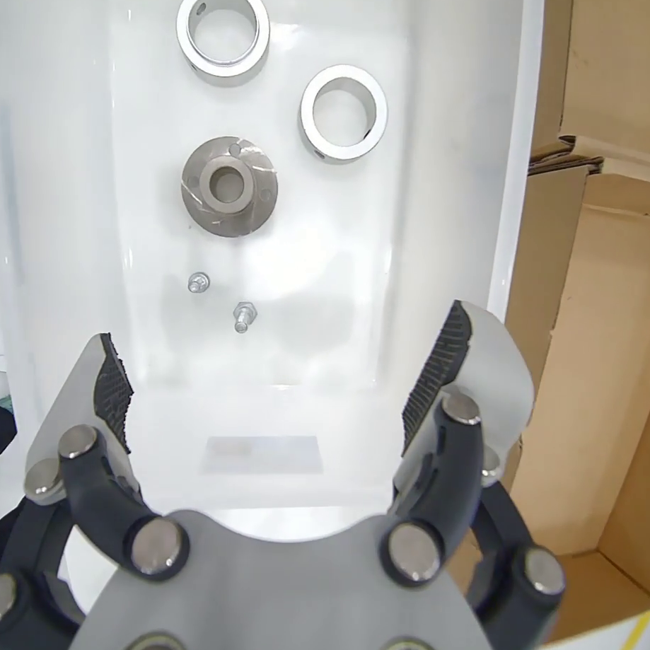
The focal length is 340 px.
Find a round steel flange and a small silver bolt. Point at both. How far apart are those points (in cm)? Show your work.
Round steel flange: pixel (229, 182), depth ~ 18.6 cm
Small silver bolt: pixel (245, 312), depth ~ 21.9 cm
Gap across the image ~ 7.1 cm
Depth gap = 21.9 - 18.6 = 3.3 cm
Total distance = sqrt(gap across the image**2 + depth gap**2) = sqrt(7.1**2 + 3.3**2) = 7.8 cm
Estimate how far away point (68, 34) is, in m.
0.17
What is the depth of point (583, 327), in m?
0.24
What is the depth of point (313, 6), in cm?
18.4
